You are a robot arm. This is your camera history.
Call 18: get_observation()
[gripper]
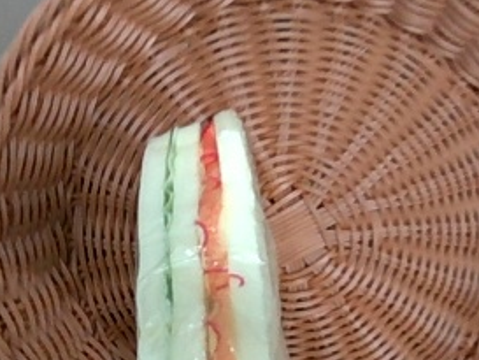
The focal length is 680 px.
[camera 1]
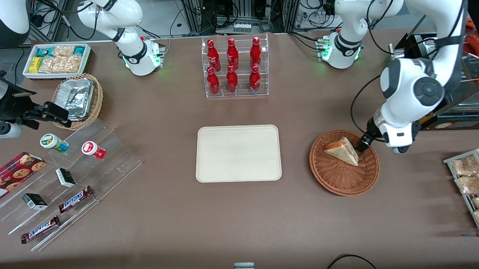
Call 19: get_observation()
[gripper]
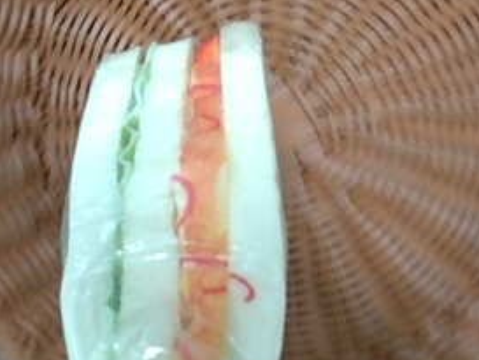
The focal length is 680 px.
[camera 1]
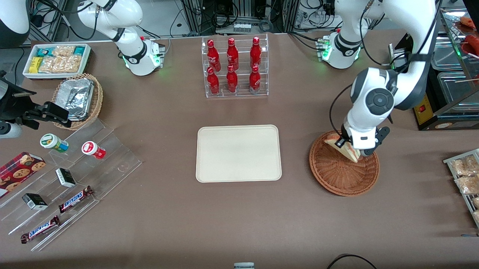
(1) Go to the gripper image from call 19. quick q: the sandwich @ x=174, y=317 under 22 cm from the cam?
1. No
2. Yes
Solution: 2
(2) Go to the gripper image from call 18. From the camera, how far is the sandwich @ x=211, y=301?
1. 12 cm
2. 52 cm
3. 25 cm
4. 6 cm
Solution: 3
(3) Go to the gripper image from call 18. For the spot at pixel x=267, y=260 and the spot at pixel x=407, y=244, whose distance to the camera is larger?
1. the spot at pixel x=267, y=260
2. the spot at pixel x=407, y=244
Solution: 2
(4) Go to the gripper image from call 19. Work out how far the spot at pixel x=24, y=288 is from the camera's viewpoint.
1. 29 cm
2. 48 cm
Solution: 1
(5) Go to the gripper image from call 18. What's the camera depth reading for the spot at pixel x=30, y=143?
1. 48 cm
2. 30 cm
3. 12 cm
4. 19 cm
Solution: 2
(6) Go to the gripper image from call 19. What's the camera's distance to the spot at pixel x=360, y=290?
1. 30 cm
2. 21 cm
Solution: 1
